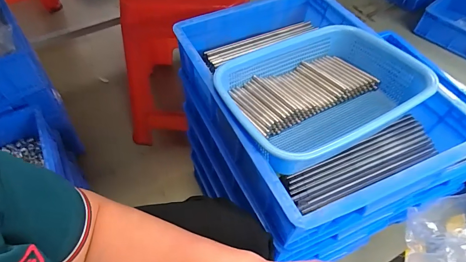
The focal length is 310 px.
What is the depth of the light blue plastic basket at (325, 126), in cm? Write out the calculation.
Endpoints: (246, 132), (409, 54)
Real size ≈ 28.1 cm
Size in pixels = √((409 − 246)² + (132 − 54)²) = 181 px
Depth = focal length × real size ÷ size in pixels = 310 × 28.1 ÷ 181 = 48.1 cm
